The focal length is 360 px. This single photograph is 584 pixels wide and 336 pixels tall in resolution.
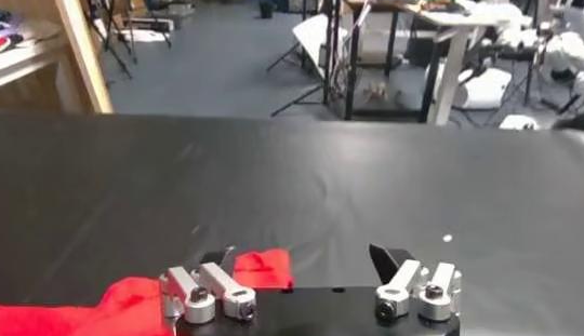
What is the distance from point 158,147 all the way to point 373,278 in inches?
12.99

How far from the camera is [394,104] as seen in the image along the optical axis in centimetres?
259.4

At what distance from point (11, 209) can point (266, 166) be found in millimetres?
279

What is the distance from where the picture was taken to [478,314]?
10.68 inches

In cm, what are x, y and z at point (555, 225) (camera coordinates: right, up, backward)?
(26.3, -5.7, -35.5)

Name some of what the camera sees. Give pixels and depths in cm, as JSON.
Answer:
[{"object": "red T-shirt", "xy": [261, 268], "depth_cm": 28.9}]

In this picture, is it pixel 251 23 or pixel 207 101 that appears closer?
pixel 207 101

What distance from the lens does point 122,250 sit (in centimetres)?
32.4

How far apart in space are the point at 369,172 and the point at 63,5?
0.91 metres

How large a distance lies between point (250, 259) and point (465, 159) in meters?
0.32

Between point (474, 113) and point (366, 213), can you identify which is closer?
point (366, 213)

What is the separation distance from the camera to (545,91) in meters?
2.77

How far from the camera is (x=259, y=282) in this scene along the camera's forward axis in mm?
282

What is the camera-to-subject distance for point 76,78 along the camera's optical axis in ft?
3.78

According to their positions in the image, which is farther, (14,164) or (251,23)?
(251,23)

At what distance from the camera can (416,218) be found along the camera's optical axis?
1.191ft

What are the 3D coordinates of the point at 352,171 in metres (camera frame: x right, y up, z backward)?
(0.073, -0.004, -0.434)

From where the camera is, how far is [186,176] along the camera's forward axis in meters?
0.42
